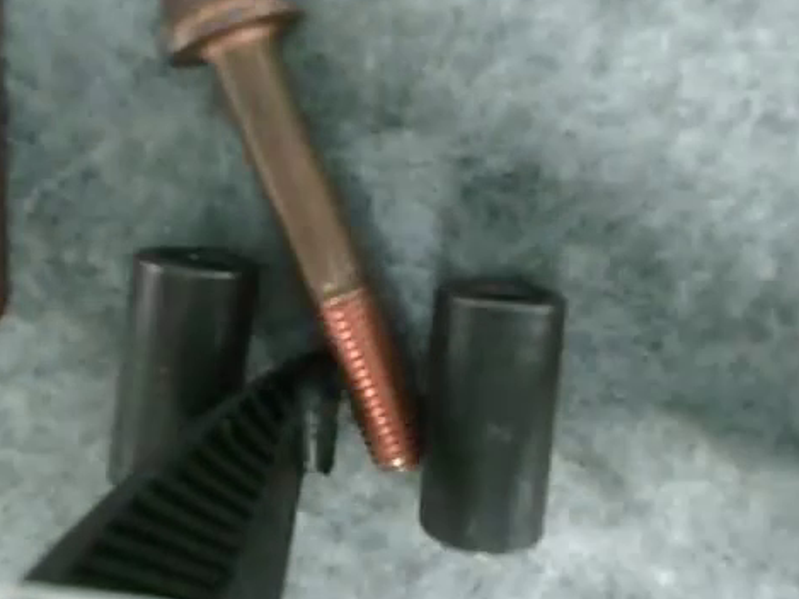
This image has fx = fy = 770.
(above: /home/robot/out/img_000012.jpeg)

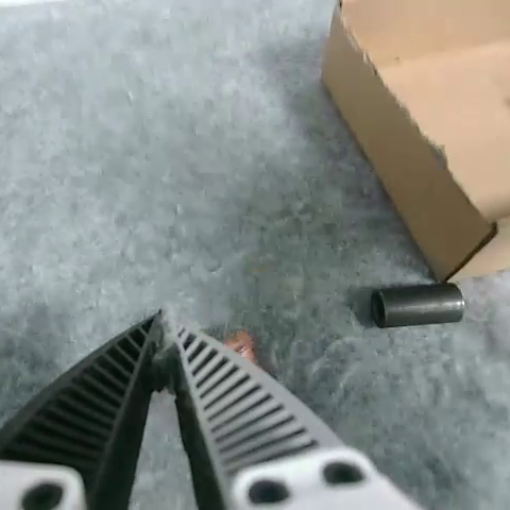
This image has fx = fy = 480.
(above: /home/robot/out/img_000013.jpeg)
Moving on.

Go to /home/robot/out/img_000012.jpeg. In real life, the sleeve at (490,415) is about 0.038 metres long.
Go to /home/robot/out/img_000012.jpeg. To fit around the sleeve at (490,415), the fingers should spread 0.018 metres.
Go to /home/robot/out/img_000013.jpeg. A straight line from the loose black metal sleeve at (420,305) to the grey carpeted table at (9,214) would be 0.205 metres long.
